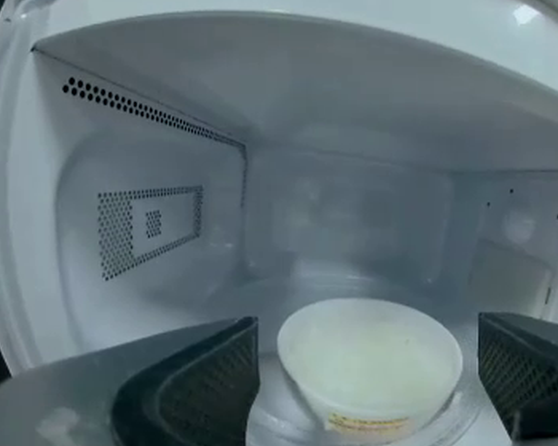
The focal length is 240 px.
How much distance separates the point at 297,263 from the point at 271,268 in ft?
0.111

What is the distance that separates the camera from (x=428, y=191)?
0.258 meters

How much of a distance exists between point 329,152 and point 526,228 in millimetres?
227

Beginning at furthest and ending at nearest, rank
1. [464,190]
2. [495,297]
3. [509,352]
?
1. [464,190]
2. [495,297]
3. [509,352]

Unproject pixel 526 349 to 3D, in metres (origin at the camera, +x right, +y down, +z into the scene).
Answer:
(0.066, 0.041, 0.041)

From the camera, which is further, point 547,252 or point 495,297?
point 495,297

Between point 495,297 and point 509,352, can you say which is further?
point 495,297

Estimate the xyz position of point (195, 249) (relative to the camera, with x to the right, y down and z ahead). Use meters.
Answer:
(-0.081, 0.025, 0.244)

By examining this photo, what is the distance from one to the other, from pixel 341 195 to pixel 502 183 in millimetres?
185

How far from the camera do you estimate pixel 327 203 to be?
293 mm

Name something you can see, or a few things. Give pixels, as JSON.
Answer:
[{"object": "pale bowl", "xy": [369, 367]}]

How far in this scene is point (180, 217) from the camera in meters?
0.220

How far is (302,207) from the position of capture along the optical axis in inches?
11.84

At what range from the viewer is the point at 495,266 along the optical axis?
0.558ft

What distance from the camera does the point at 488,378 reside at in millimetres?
55

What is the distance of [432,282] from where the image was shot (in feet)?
0.901

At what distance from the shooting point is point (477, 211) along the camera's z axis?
20.1 centimetres

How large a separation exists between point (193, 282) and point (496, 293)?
0.966ft
